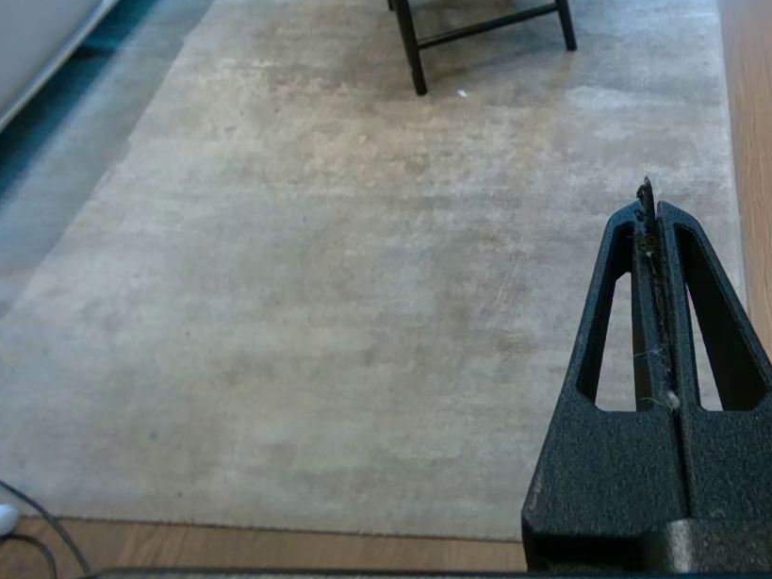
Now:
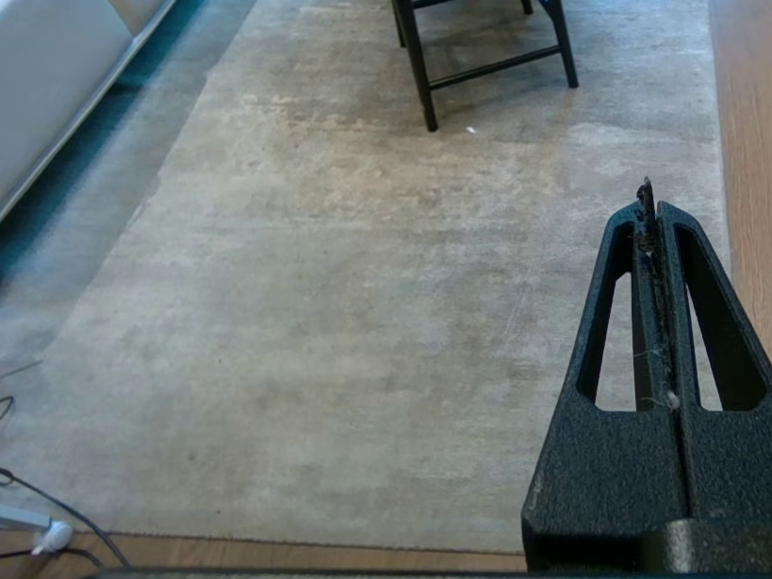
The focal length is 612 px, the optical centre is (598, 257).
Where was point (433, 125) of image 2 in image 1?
[422, 89]
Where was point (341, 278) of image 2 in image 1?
[321, 246]
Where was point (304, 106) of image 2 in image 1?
[286, 70]
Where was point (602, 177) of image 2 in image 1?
[602, 141]
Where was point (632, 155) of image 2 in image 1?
[634, 118]
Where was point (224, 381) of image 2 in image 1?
[192, 354]
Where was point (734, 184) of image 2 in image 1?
[743, 148]
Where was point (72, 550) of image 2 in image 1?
[17, 536]
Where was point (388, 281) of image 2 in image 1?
[371, 249]
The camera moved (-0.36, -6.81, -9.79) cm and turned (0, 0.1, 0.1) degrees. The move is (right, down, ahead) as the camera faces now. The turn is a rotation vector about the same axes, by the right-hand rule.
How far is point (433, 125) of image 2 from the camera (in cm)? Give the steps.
Same point in image 1: (422, 89)
Lens distortion: small
Corrected for the turn = (422, 89) rotated by (0, -0.1, -0.1) degrees = (421, 89)
Parallax in y = 89 − 125 = -36 px
Pixels from centre = 89 − 257 = -168 px
Depth = (focal length × move down − pixels from centre × move ahead) / parallax = (612 × (-6.81) − (-168) × (-9.79)) / (-36) = (-4167.72 − 1644.72) / (-36) = -5812.44 / (-36) = 161.5 cm
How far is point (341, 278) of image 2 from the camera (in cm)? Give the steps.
Same point in image 1: (321, 246)
Lens distortion: small
Corrected for the turn = (321, 246) rotated by (0, -0.1, -0.1) degrees = (320, 246)
Parallax in y = 246 − 278 = -32 px
Pixels from centre = 246 − 257 = -11 px
Depth = (focal length × move down − pixels from centre × move ahead) / parallax = (612 × (-6.81) − (-11) × (-9.79)) / (-32) = (-4167.72 − 107.69) / (-32) = -4275.41 / (-32) = 133.6 cm
